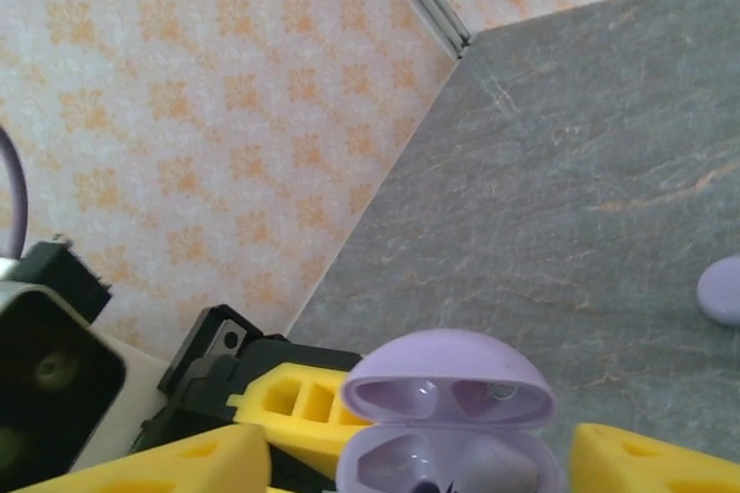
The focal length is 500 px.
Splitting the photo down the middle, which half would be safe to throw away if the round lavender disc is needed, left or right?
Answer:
Left.
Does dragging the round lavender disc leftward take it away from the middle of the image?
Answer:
No.
